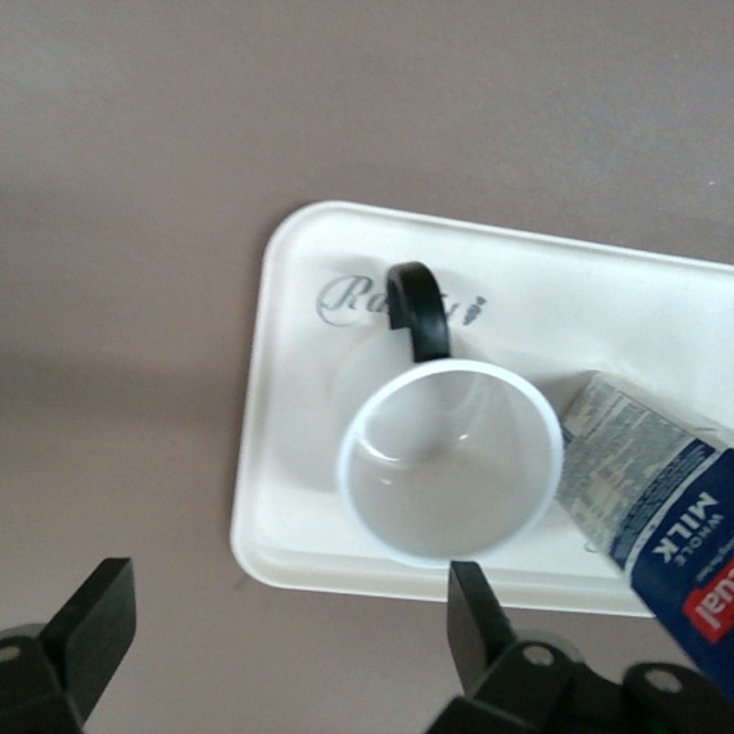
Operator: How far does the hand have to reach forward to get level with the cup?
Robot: 16.4 cm
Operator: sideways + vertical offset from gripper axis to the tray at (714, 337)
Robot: right by 22.3 cm, up by 6.8 cm
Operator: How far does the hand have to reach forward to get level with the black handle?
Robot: 7.8 cm
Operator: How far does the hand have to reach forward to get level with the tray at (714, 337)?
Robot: 16.7 cm
